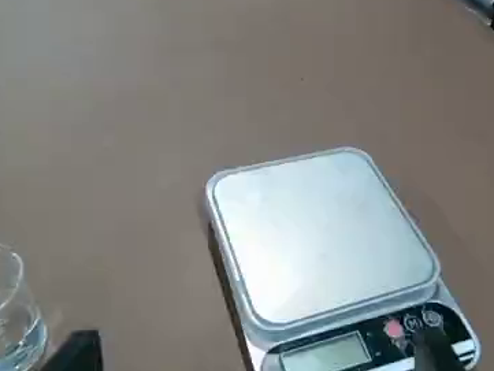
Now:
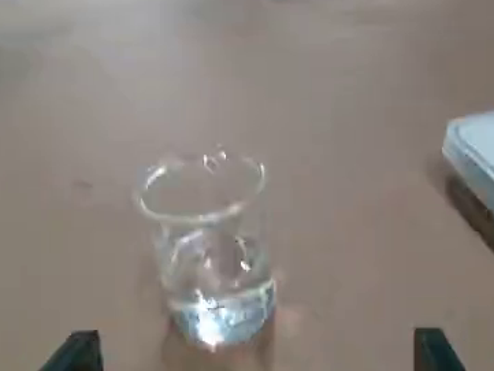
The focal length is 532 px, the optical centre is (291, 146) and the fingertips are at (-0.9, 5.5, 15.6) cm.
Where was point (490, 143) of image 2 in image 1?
[233, 204]
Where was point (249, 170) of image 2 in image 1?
[13, 263]
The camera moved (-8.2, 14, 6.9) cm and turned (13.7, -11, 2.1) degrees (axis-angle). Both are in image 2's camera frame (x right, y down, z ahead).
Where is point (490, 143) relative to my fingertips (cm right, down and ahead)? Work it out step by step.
Same point in image 1: (233, 204)
Lens distortion: small
With the camera's turn undone = (233, 204) rotated by (-13.7, 11, -2.1) degrees = (340, 339)
Shift in y = 339 - 143 = 196 px
Pixels from centre = 339 - 146 = 193 px
Depth = (focal length * move down - pixels from centre * move ahead) / shift = (532 * 14 - 193 * 6.9) / 196 = (7448 - 1331.7) / 196 = 6116.3 / 196 = 31.2 cm
Right of the camera = (x - centre x) * depth / focal length = (490 - 291) * 31.2 / 532 = 11.7 cm
Down from the camera = (y - centre y) * depth / focal length = (143 - 146) * 31.2 / 532 = -0.2 cm
From the fingertips = (right, down, depth) - fingertips = (11.7, -0.2, 31.2) - (-0.9, 5.5, 15.6) = (12.6, -5.7, 15.6) cm
Is that point where the fingertips would close? no
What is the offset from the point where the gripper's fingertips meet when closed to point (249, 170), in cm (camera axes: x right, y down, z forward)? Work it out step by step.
Same point in image 1: (13, 263)
Lens distortion: small
With the camera's turn undone = (13, 263) rotated by (-13.7, 11, -2.1) degrees = (122, 400)
Shift in y = 400 - 170 = 230 px
Pixels from centre = 400 - 146 = 254 px
Depth = (focal length * move down - pixels from centre * move ahead) / shift = (532 * 14 - 254 * 6.9) / 230 = (7448 - 1752.6) / 230 = 5695.4 / 230 = 24.8 cm
Right of the camera = (x - centre x) * depth / focal length = (249 - 291) * 24.8 / 532 = -2.0 cm
Down from the camera = (y - centre y) * depth / focal length = (170 - 146) * 24.8 / 532 = 1.1 cm
From the fingertips = (right, down, depth) - fingertips = (-2.0, 1.1, 24.8) - (-0.9, 5.5, 15.6) = (-1.1, -4.4, 9.2) cm
Is that point where the fingertips would close? no
